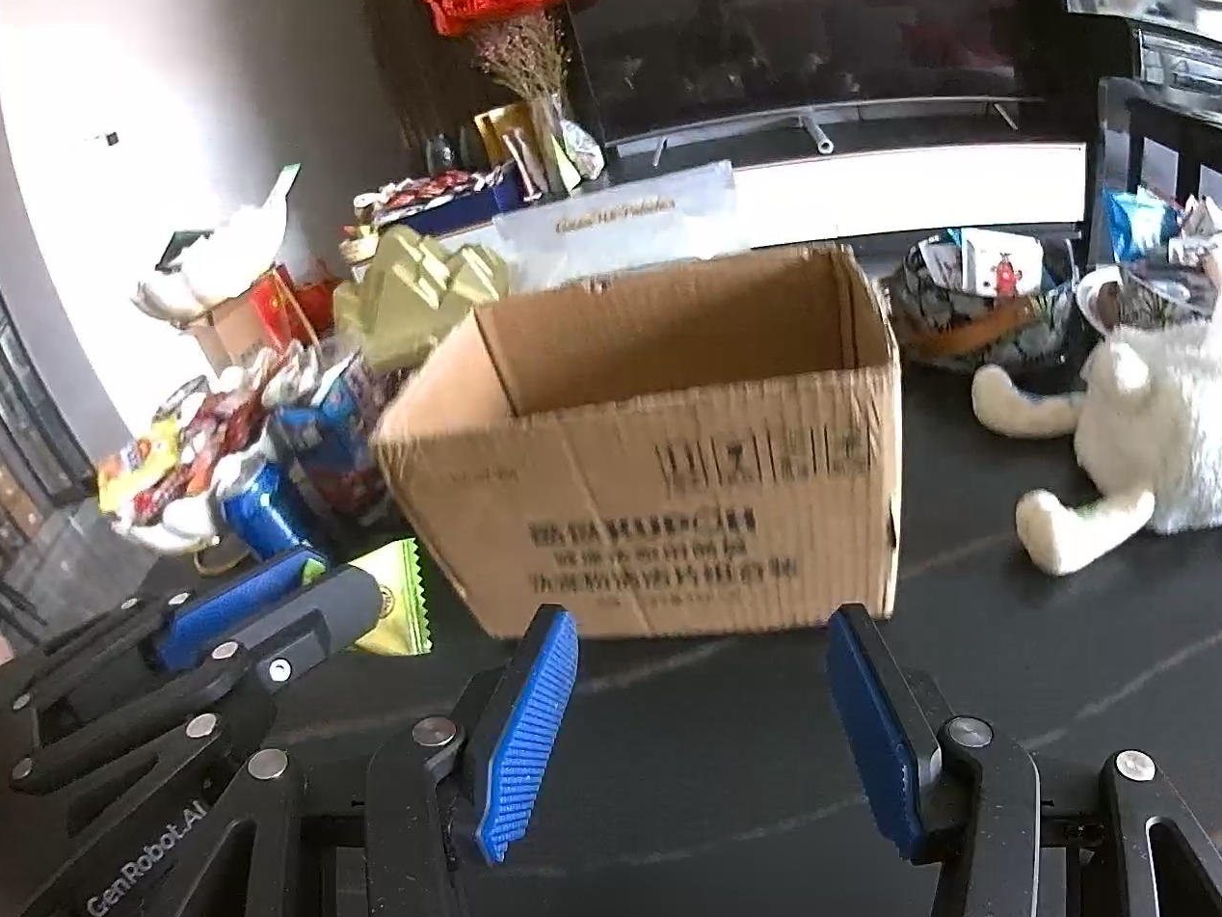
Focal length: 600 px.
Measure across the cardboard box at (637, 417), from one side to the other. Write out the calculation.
Physical span ≈ 20.5 cm
Edge pixels: (622, 274), (660, 635)
Span in the image = √((660 − 622)² + (635 − 274)²) = 363 px
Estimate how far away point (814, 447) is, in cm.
22.0
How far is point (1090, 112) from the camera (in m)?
1.035
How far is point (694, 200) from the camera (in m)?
0.428
